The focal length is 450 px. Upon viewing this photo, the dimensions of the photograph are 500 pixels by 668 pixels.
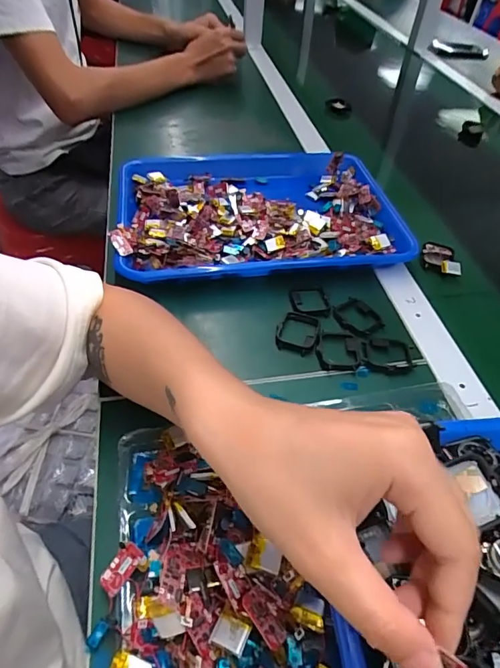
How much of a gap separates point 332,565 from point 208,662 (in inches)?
5.24

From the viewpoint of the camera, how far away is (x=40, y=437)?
2.986 ft

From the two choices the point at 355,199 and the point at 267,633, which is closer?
the point at 267,633

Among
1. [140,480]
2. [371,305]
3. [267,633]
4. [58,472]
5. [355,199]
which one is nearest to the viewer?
[267,633]

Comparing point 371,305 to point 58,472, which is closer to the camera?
point 371,305

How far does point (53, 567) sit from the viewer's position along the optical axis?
1.352 feet

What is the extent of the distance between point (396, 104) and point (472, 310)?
47.64 inches

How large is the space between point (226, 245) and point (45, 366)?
265 millimetres

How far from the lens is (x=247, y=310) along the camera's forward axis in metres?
0.46

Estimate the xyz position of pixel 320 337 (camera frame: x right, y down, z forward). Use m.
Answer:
(0.067, 0.003, 0.426)

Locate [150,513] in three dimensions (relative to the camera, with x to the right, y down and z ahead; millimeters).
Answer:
(-67, 121, 305)

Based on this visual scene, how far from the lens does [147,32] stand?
1407mm

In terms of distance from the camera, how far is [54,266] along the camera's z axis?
32.2 centimetres

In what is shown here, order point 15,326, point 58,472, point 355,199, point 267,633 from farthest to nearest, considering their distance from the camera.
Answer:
1. point 58,472
2. point 355,199
3. point 15,326
4. point 267,633

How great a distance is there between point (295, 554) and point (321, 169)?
2.017 ft

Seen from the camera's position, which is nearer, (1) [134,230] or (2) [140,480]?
(2) [140,480]

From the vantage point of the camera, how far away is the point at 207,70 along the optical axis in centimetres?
110.0

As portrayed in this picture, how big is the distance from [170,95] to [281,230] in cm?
65.4

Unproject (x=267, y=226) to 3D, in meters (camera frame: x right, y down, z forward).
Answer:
(0.021, -0.124, 0.521)

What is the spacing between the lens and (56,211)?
1071 mm

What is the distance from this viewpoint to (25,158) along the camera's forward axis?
999 millimetres

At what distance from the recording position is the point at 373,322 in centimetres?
44.1

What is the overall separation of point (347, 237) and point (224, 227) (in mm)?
149
